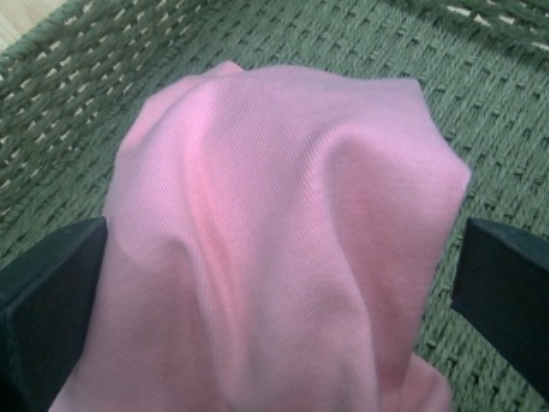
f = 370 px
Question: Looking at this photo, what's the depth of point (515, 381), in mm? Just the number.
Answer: 159

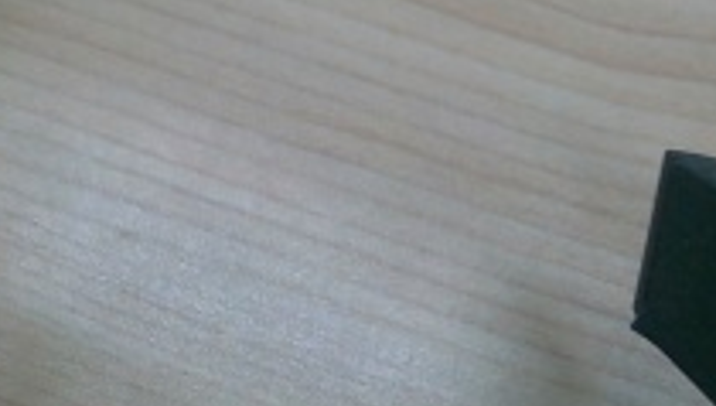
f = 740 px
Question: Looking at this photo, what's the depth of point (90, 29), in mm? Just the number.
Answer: 128

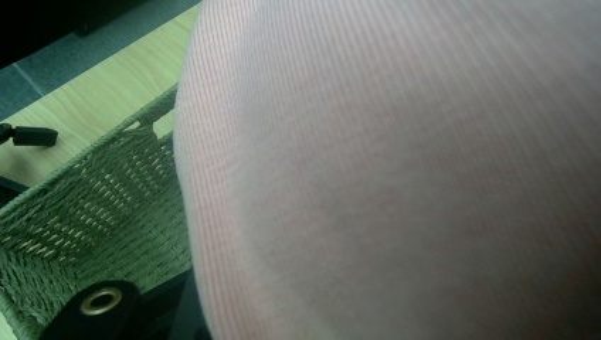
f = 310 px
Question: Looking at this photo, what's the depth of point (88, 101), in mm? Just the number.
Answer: 428

